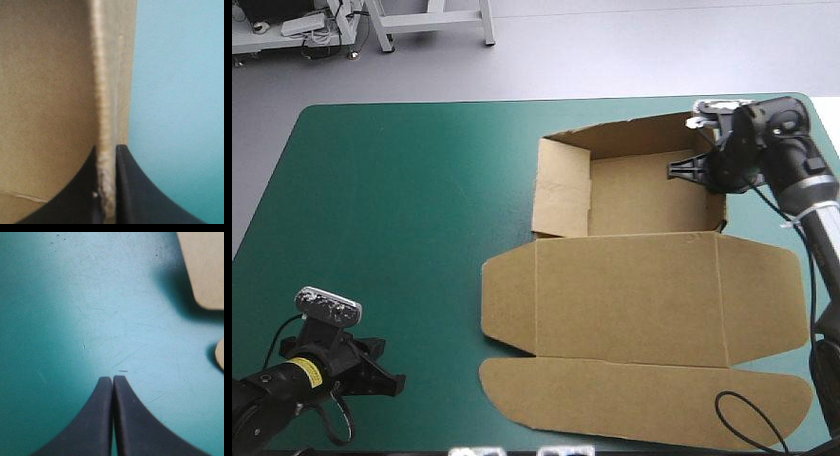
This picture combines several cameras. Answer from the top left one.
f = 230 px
depth to the point at x=179, y=144 - 30.2 cm
measured depth of the bare teal-green cover located at x=192, y=93 - 30.0 cm
the point at x=190, y=186 depth (from camera) - 30.4 cm
